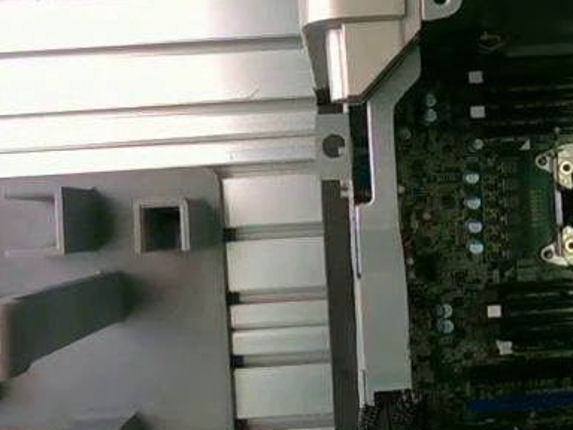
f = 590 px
- What distance is the grey post at (27, 327) from the camera at?
- Approximately 10.2in.
- What is the distance between the camera and the point at (3, 200)?
- Maybe 15.2in.
- how far away is the point at (290, 197) from the camera in this shot
- Maybe 14.7in.
- Seen from the camera, which is farther off, the point at (184, 94) or the point at (524, 415)?
- Probably the point at (184, 94).
- Let me know whether the point at (463, 211) is farther from the camera than 20in. Answer yes or no.
- No
- From the camera, how far is the point at (332, 36)?
- 8.3in or so.
- Need depth of the point at (340, 290) from the camera.
- 14.0in from the camera.
- how far is the point at (332, 36) from the grey post at (27, 327) in real life
- Around 6.8in, point to point.
